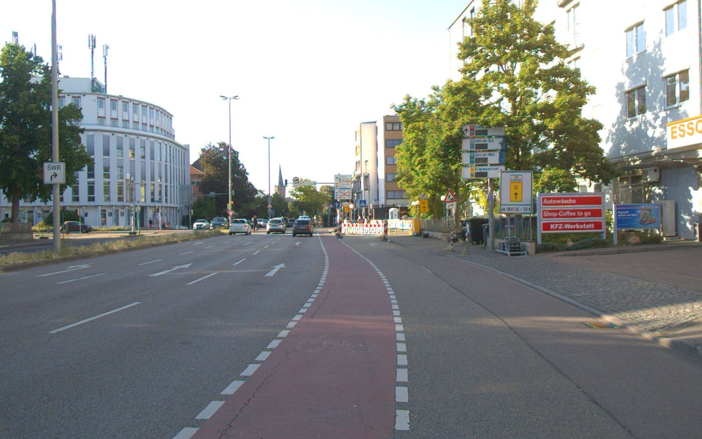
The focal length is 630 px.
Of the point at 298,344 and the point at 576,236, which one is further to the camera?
the point at 576,236

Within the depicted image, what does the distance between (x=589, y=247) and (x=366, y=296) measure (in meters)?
13.8

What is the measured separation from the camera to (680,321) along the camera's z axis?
8947 mm

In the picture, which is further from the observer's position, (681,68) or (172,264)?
(681,68)

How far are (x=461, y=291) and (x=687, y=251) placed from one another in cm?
1163

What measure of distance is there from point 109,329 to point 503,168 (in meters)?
18.9

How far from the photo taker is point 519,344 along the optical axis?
7.77 meters

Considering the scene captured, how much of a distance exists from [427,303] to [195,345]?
16.4 feet

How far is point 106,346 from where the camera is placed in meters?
7.56

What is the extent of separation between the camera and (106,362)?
6780mm

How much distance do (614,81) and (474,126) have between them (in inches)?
347

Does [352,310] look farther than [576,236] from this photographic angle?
No

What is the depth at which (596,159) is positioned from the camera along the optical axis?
1171 inches

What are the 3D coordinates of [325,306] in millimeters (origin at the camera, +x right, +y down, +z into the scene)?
(-452, 1443, 10975)

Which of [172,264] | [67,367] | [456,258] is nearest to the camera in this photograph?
[67,367]

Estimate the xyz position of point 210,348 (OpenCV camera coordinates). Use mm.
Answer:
(-1665, 1451, 7441)

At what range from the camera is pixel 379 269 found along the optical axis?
18.7 meters

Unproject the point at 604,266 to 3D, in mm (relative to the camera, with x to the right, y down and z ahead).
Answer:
(6966, 1234, 17094)

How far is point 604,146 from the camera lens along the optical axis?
31425 mm

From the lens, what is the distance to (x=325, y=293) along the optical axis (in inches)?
506

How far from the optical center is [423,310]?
10.6 m

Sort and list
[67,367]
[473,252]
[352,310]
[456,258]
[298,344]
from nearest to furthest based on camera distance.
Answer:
[67,367] → [298,344] → [352,310] → [456,258] → [473,252]

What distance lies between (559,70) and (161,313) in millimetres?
22325
